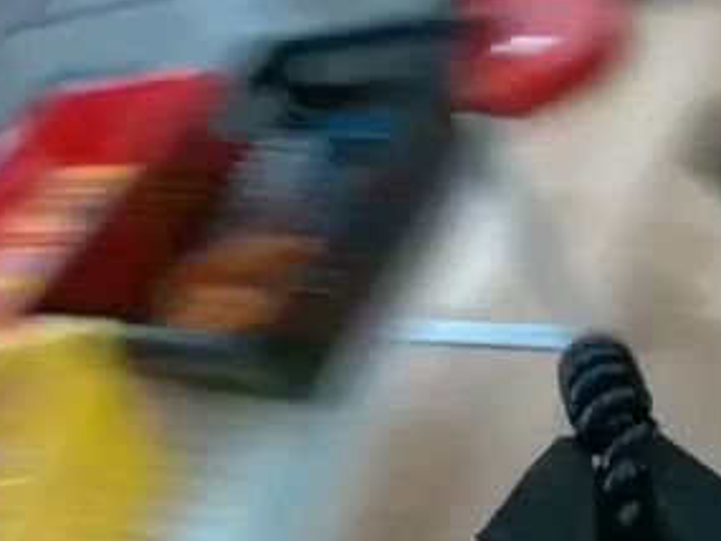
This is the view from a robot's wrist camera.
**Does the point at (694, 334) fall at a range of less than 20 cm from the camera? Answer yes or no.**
No.

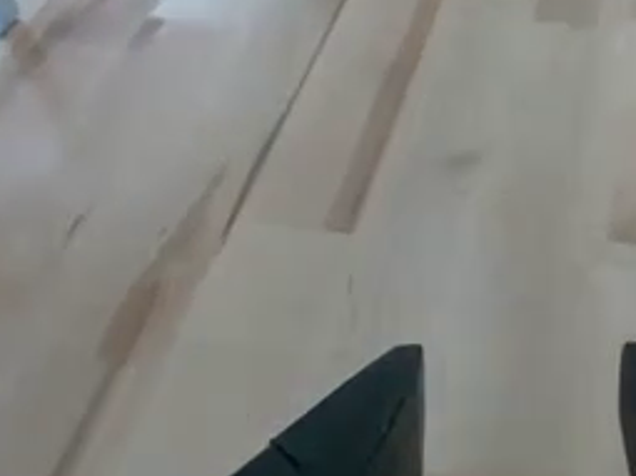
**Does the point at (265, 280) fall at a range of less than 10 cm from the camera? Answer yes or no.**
No.

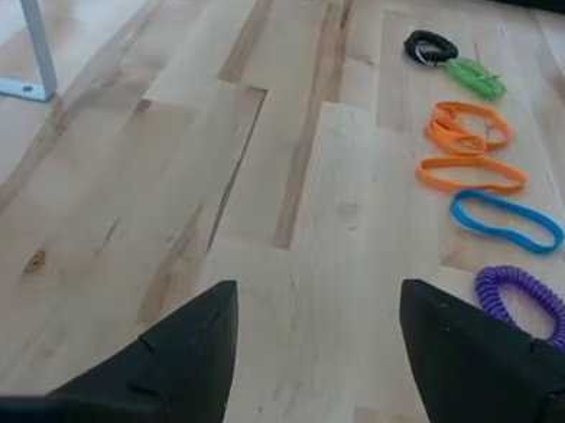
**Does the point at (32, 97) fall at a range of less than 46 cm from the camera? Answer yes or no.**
Yes.

